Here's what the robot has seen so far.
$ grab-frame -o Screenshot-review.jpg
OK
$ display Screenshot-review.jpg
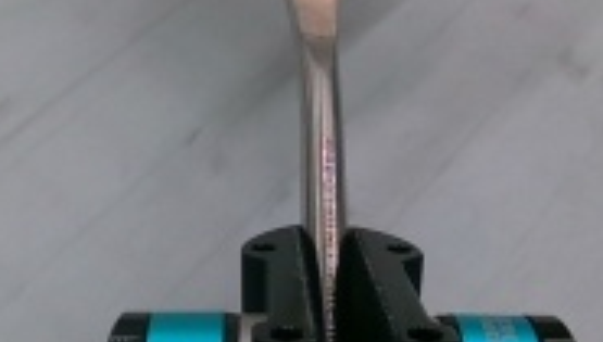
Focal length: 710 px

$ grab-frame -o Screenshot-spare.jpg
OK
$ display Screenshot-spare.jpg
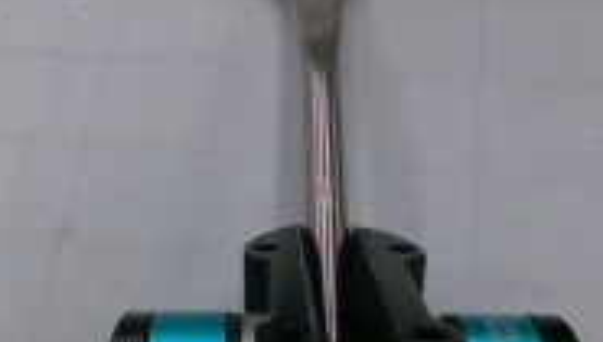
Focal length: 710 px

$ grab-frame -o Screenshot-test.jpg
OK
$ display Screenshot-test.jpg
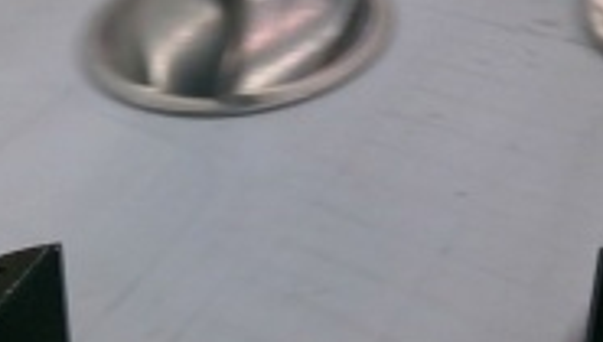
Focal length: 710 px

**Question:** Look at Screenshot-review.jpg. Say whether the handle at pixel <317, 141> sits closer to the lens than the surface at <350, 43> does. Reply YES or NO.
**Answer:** YES

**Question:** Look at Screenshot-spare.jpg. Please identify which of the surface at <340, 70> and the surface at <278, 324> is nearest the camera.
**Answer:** the surface at <278, 324>

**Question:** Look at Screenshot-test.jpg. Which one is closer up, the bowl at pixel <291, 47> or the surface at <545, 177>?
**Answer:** the surface at <545, 177>

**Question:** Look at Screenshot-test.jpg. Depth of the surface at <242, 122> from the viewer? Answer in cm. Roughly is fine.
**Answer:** ~29 cm

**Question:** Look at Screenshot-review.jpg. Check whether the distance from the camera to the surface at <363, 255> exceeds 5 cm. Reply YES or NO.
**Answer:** YES

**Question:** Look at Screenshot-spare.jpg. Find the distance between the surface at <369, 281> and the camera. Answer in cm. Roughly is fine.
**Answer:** ~9 cm

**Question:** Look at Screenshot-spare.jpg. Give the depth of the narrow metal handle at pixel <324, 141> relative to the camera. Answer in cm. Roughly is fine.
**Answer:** ~13 cm

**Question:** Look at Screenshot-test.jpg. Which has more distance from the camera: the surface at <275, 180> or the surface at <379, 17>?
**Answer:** the surface at <379, 17>

